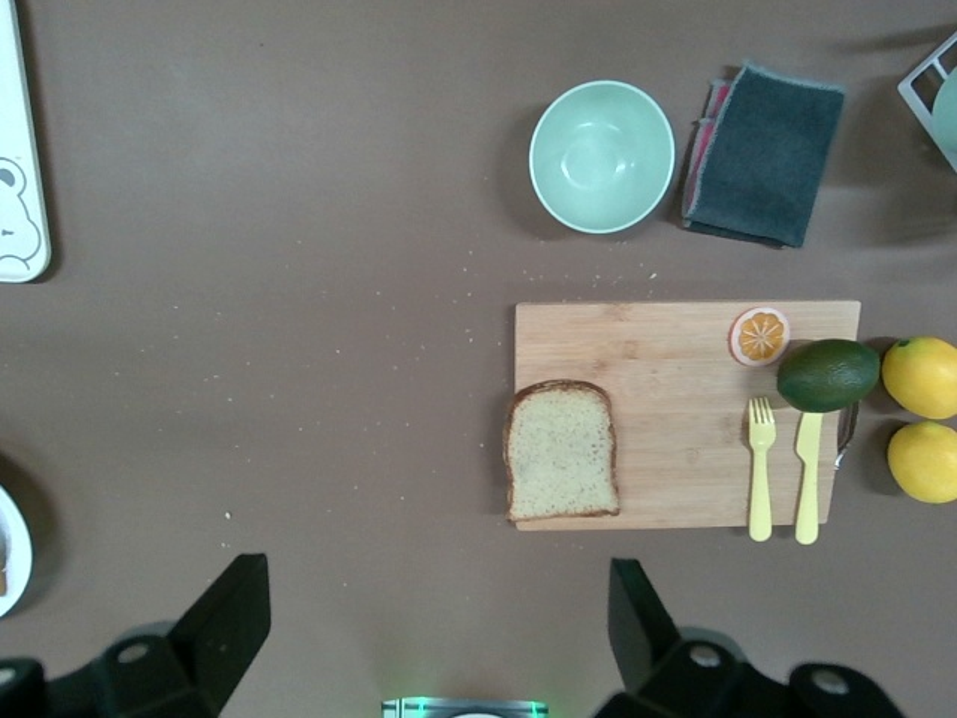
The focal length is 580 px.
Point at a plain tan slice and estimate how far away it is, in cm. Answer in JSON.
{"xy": [561, 449], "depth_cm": 56.4}
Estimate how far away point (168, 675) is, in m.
0.10
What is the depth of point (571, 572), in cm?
63.5
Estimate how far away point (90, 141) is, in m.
0.52
